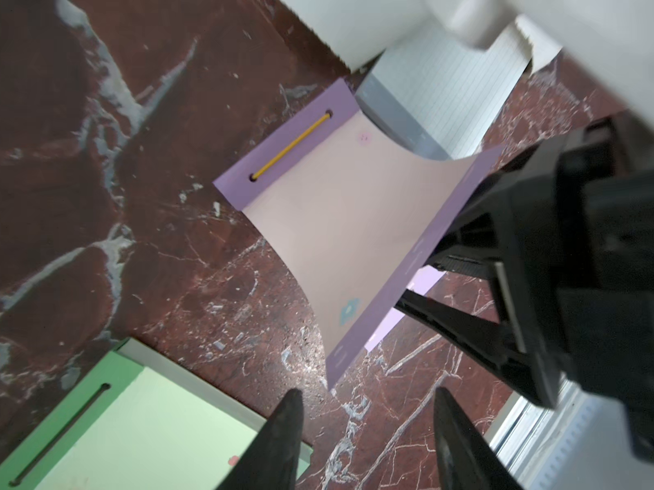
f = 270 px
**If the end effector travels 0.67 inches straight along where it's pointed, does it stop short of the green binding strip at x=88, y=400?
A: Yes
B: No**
A

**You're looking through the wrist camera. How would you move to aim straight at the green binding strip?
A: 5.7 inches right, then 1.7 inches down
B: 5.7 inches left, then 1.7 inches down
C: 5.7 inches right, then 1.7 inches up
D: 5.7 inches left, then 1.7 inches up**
B

